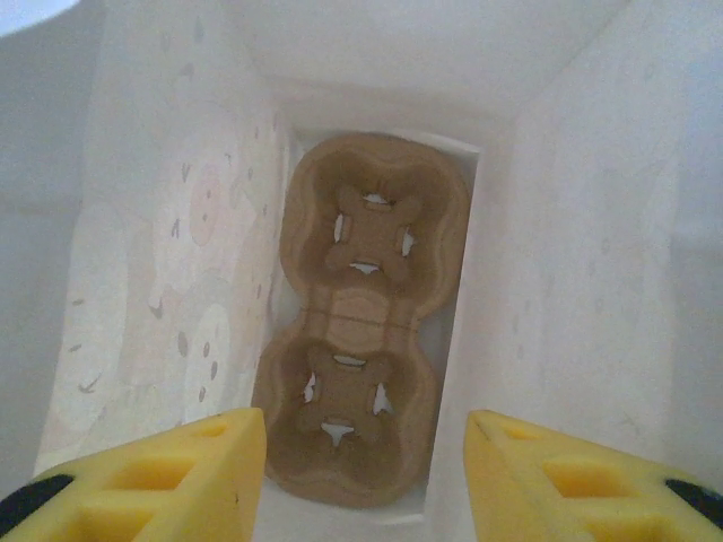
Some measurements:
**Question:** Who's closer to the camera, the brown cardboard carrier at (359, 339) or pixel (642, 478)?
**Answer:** pixel (642, 478)

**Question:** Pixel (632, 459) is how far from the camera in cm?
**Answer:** 6.9 cm

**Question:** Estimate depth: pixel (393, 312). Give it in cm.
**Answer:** 25.7 cm

